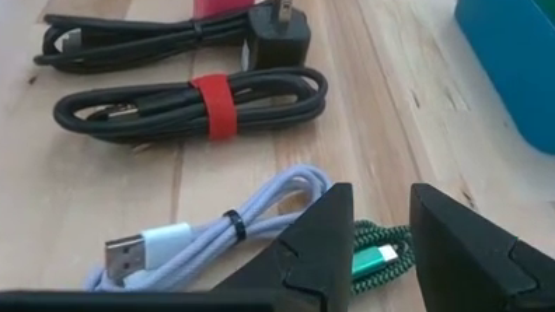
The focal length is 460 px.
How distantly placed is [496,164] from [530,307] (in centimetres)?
22.6

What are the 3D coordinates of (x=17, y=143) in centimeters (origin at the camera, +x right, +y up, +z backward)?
(-11.5, 0.6, -22.1)

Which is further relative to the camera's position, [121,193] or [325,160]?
[325,160]

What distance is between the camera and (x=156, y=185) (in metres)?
0.216

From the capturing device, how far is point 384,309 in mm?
190

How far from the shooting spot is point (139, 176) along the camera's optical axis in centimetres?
21.8

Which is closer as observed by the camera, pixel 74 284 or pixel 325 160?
pixel 74 284

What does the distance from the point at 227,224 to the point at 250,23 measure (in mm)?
120

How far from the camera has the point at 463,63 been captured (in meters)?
0.321

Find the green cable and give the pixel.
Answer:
[373, 259]

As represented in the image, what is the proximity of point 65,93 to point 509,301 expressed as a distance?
0.239 metres

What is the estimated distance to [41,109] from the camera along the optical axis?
0.773ft

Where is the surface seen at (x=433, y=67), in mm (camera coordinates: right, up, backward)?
(112, 63, -311)

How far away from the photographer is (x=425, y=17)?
357 mm

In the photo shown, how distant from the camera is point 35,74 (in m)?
0.251

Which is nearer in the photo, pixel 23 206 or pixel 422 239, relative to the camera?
pixel 422 239

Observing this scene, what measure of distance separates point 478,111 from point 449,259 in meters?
0.236

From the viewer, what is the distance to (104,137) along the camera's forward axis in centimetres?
21.3
